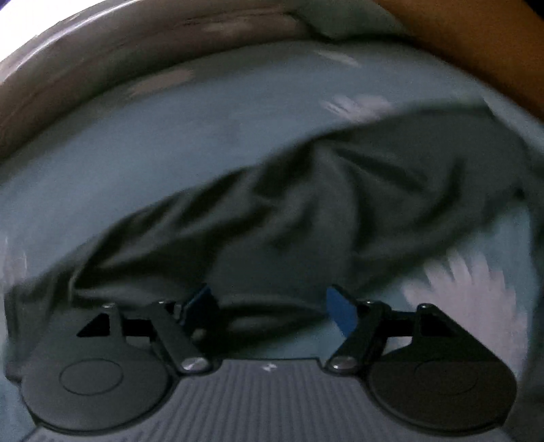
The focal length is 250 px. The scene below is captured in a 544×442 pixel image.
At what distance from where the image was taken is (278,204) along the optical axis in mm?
200

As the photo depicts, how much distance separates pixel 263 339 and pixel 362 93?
370mm

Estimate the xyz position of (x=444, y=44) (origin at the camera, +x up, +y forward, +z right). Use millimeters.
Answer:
(656, 562, 633)

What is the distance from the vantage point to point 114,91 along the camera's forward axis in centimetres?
41.6

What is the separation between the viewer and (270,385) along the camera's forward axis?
0.053 m

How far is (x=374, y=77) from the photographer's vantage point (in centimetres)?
39.1

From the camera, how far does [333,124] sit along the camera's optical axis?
0.912 feet

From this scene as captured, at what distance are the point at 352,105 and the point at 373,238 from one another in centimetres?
22.0

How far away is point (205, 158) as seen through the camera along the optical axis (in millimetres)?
243

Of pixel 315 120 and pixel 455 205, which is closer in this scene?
pixel 455 205

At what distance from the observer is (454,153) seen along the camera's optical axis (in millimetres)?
247

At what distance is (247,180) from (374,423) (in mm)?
199

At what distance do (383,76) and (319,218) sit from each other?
40.7cm

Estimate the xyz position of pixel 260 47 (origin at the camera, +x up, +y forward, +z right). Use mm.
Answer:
(465, 537, -24)

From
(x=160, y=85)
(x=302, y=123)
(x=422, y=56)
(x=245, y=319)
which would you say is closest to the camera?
(x=245, y=319)

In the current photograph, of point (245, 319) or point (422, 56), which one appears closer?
point (245, 319)

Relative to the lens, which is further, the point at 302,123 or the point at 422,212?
the point at 302,123

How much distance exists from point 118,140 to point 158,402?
0.333m

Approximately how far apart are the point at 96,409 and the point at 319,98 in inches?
14.95

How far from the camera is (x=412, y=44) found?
0.667m

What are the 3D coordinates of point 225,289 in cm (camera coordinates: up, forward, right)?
(-3.9, 15.4, -2.7)

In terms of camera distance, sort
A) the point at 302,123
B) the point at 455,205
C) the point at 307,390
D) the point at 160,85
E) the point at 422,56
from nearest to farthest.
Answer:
the point at 307,390
the point at 455,205
the point at 302,123
the point at 160,85
the point at 422,56

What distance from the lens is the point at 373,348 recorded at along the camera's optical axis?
2.70 inches
